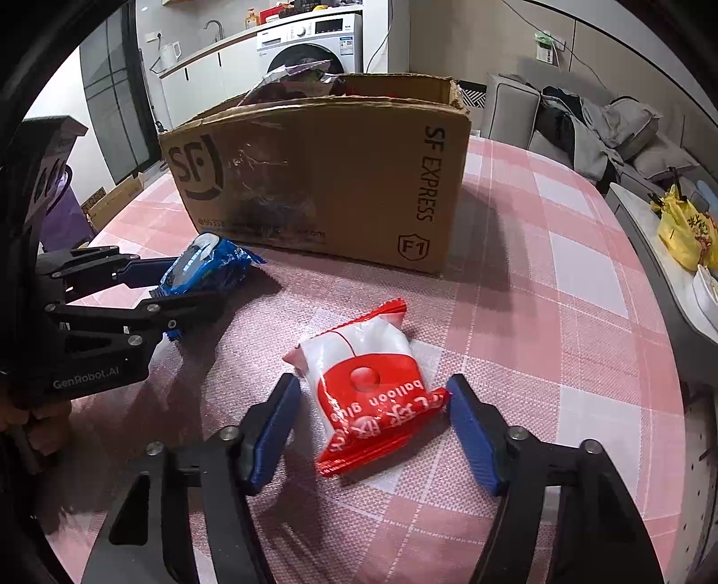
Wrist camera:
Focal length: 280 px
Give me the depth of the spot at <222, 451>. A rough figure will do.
6 centimetres.

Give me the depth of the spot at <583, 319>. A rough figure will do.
16 centimetres.

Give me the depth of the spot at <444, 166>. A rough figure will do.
11 centimetres.

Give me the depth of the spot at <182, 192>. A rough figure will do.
16 centimetres.

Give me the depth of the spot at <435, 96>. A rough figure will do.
19 centimetres.

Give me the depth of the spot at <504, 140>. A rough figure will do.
96 centimetres.

